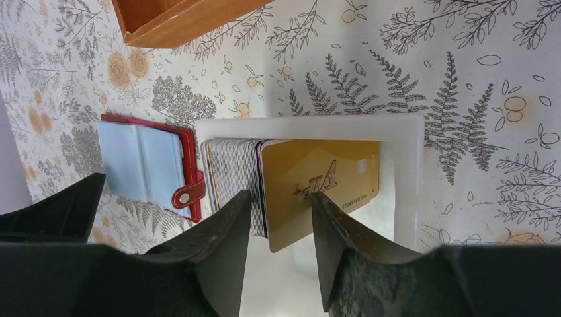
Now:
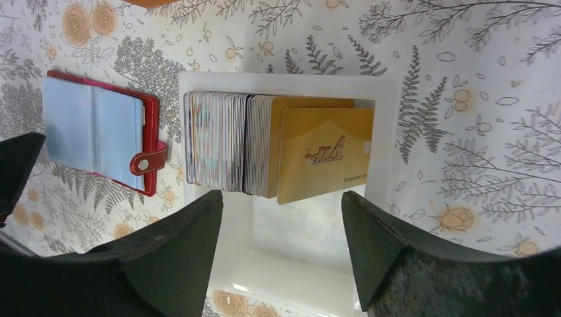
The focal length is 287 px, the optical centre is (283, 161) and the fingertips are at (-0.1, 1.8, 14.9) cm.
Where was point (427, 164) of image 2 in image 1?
[477, 184]
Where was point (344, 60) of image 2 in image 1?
[368, 77]
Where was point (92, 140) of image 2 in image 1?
[143, 174]
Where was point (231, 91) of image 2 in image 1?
[244, 137]
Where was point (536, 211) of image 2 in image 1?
out of view
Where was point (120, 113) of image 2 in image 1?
[161, 148]
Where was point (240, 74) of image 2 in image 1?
[252, 119]
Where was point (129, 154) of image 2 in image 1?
[173, 186]
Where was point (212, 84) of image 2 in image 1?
[226, 131]
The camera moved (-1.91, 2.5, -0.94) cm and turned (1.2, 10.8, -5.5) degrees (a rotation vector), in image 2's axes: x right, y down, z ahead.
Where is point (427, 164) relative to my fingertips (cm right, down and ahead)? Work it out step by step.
In image 1: (477, 184)
Lens distortion: small
Without the rotation = (477, 184) rotated by (-1.2, -10.8, 5.5) degrees = (404, 202)
Shift in y = 202 - 164 = 38 px
Pixels from centre = 202 - 161 = 41 px
Depth = (focal length * move down - pixels from centre * move ahead) / shift = (287 * 2.5 - 41 * (-0.94)) / 38 = (717.5 - (-38.54)) / 38 = 756.04 / 38 = 19.9 cm
Right of the camera = (x - centre x) * depth / focal length = (427 - 283) * 19.9 / 287 = 10.0 cm
Down from the camera = (y - centre y) * depth / focal length = (164 - 161) * 19.9 / 287 = 0.2 cm
From the fingertips = (right, down, depth) - fingertips = (10.0, 0.2, 19.9) - (-0.1, 1.8, 14.9) = (10.1, -1.6, 5.0) cm
Between the fingers? no
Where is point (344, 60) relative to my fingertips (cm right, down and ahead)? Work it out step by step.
In image 1: (368, 77)
Lens distortion: small
Without the rotation = (368, 77) rotated by (-1.2, -10.8, 5.5) degrees = (318, 92)
Shift in y = 92 - 60 = 32 px
Pixels from centre = 92 - 161 = -69 px
Depth = (focal length * move down - pixels from centre * move ahead) / shift = (287 * 2.5 - (-69) * (-0.94)) / 32 = (717.5 - 64.86) / 32 = 652.64 / 32 = 20.4 cm
Right of the camera = (x - centre x) * depth / focal length = (344 - 283) * 20.4 / 287 = 4.3 cm
Down from the camera = (y - centre y) * depth / focal length = (60 - 161) * 20.4 / 287 = -7.2 cm
From the fingertips = (right, down, depth) - fingertips = (4.3, -7.2, 20.4) - (-0.1, 1.8, 14.9) = (4.4, -9.0, 5.5) cm
Between the fingers? no
